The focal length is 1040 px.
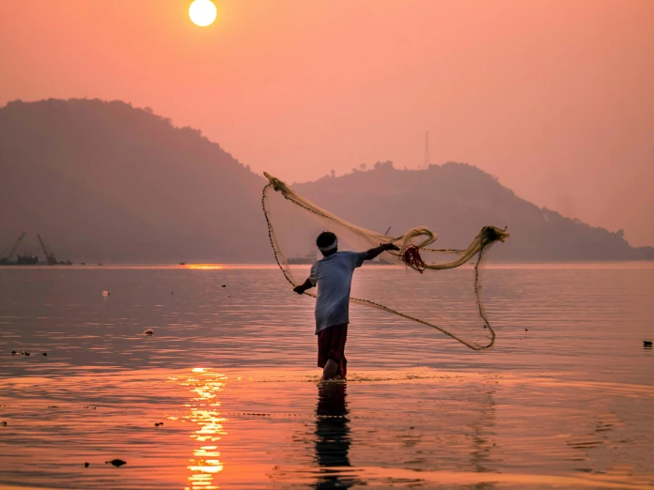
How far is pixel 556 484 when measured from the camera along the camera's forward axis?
1062 centimetres

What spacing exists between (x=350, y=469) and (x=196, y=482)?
5.57 ft

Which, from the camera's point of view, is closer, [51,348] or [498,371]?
[498,371]

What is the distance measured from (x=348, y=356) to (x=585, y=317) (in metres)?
21.7

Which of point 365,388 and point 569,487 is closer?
point 569,487

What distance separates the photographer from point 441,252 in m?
20.2

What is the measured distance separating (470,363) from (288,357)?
459cm

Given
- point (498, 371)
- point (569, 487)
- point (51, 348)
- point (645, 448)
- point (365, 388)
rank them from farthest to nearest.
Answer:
point (51, 348)
point (498, 371)
point (365, 388)
point (645, 448)
point (569, 487)

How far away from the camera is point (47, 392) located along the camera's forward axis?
1806cm

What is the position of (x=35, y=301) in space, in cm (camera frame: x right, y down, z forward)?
(-1870, 364, 6651)

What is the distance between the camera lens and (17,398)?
17.2m

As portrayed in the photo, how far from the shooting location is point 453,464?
11.6 metres

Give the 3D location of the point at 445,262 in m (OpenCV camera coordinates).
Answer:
(2.29, 0.34, 20.03)

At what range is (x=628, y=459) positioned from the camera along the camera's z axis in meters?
12.0

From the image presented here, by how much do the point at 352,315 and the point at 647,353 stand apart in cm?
2251

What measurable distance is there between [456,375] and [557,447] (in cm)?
875

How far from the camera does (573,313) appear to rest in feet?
162

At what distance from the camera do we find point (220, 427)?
14.1 meters

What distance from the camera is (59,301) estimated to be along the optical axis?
66.5 meters

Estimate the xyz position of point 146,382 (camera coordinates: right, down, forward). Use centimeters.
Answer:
(-346, 263, 1985)

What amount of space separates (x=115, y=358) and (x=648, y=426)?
14.7 metres

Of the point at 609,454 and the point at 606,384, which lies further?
the point at 606,384

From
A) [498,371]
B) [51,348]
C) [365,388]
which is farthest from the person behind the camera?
[51,348]
